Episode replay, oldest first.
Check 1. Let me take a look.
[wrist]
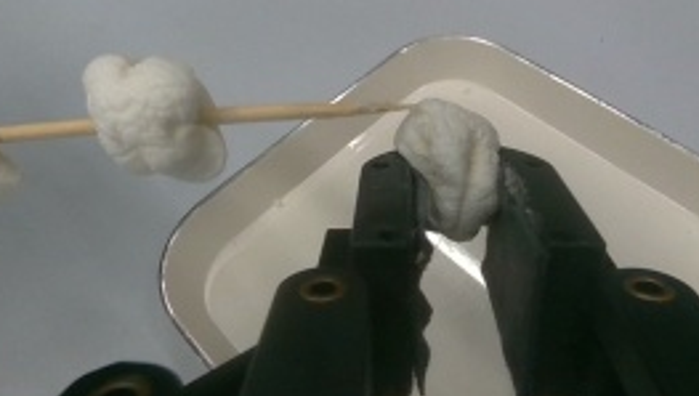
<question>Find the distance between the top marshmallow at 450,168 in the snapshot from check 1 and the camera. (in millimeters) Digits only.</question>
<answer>95</answer>
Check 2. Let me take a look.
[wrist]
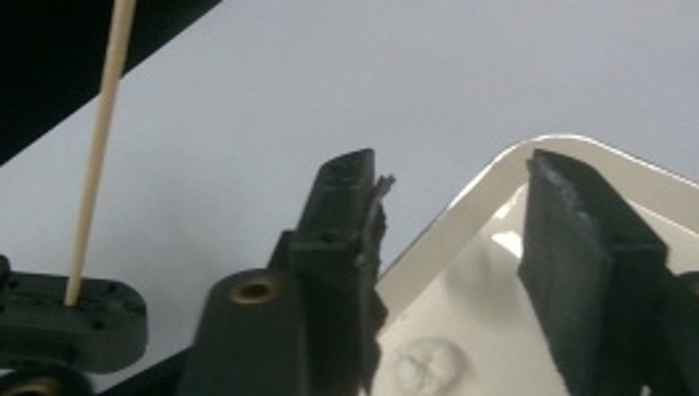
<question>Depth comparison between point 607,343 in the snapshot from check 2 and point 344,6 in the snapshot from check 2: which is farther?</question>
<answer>point 344,6 in the snapshot from check 2</answer>
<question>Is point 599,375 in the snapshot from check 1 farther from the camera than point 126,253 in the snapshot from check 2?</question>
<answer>Nope</answer>
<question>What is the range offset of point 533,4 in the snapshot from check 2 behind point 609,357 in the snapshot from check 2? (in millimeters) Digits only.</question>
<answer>239</answer>
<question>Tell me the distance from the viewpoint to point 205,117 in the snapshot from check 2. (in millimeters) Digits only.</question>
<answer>368</answer>
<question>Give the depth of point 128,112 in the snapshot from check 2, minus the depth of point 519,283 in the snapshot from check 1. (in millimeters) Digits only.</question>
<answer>325</answer>
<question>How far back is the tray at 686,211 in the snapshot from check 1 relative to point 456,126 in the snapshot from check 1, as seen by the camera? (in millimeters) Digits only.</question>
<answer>84</answer>
